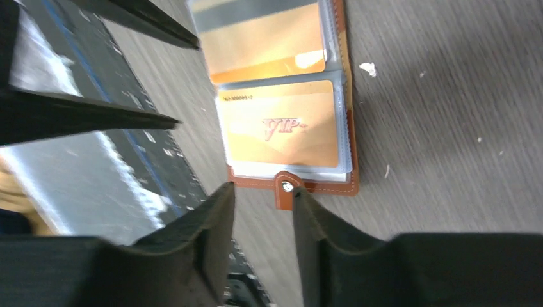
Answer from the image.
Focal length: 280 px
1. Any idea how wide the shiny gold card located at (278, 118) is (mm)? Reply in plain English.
The shiny gold card located at (278, 118) is approximately 53 mm in width.
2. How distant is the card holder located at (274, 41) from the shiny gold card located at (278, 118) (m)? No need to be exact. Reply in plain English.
The 3D distance between the shiny gold card located at (278, 118) and the card holder located at (274, 41) comes to 0.05 m.
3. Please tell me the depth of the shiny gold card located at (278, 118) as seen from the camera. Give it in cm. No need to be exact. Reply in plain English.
The shiny gold card located at (278, 118) has a depth from the camera of 18 cm.
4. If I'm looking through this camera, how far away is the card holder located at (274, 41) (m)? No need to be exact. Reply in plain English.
The camera sees the card holder located at (274, 41) at a depth of 0.16 m.
